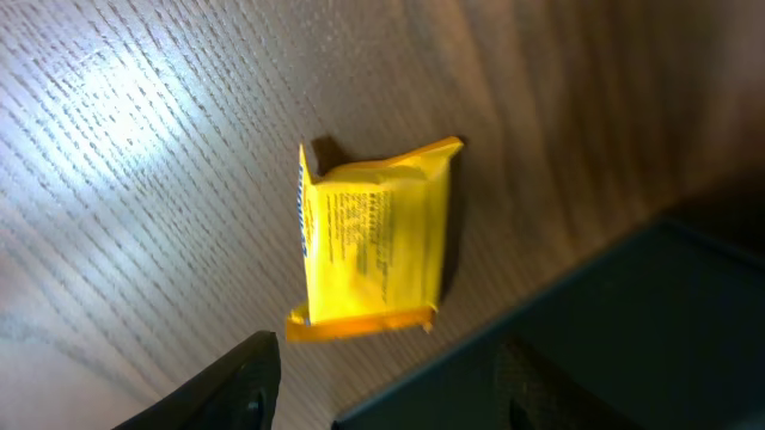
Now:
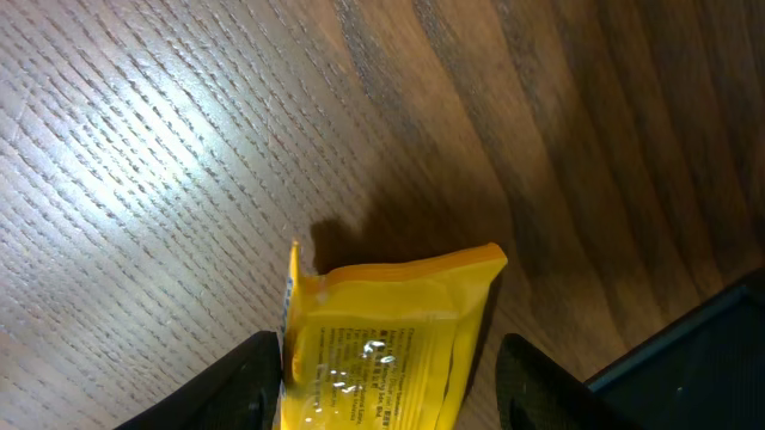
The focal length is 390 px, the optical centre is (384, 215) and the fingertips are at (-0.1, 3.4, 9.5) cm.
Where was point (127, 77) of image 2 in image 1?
out of view
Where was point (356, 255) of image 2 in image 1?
[348, 160]
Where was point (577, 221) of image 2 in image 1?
[547, 149]
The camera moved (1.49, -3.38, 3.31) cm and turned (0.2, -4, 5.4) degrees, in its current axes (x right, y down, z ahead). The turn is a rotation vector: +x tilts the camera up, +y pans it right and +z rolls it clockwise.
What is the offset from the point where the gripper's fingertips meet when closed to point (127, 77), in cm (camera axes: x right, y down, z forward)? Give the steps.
In image 1: out of view, so can't triangulate
Depth ≈ 9.5 cm
Right of the camera = (x - centre x) · depth / focal length = (127 - 384) · 9.5 / 390 = -6.3 cm
Down from the camera = (y - centre y) · depth / focal length = (77 - 215) · 9.5 / 390 = -3.4 cm
From the fingertips = (right, down, depth) - fingertips = (-6.3, -3.4, 9.5) - (-0.1, 3.4, 9.5) = (-6.2, -6.8, 0.0) cm
Between the fingers? no
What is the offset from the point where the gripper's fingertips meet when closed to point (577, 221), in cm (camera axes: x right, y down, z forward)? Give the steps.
In image 1: (547, 149)
Lens distortion: small
Corrected for the turn = (547, 149) rotated by (-0.2, 4, -5.4) degrees = (573, 131)
Disparity in y = 131 - 221 = -90 px
Pixels from centre = 131 - 215 = -84 px
Depth = (focal length · move down - pixels from centre · move ahead) / disparity = (390 · (-3.38) - (-84) · 3.31) / (-90) = (-1318.2 - (-278.04)) / (-90) = -1040.16 / (-90) = 11.6 cm
Right of the camera = (x - centre x) · depth / focal length = (577 - 384) · 11.6 / 390 = 5.7 cm
Down from the camera = (y - centre y) · depth / focal length = (221 - 215) · 11.6 / 390 = 0.2 cm
From the fingertips = (right, down, depth) - fingertips = (5.7, 0.2, 11.6) - (-0.1, 3.4, 9.5) = (5.8, -3.2, 2.1) cm
Between the fingers? no
